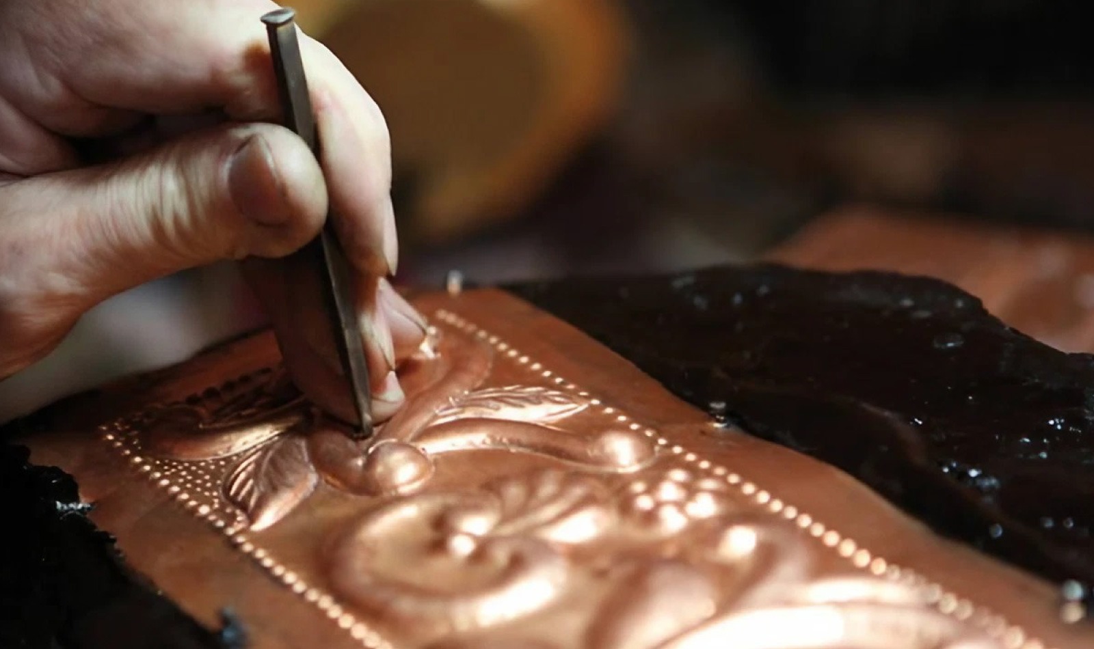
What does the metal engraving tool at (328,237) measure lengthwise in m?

about 0.093 metres

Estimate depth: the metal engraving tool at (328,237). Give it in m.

about 0.369 metres

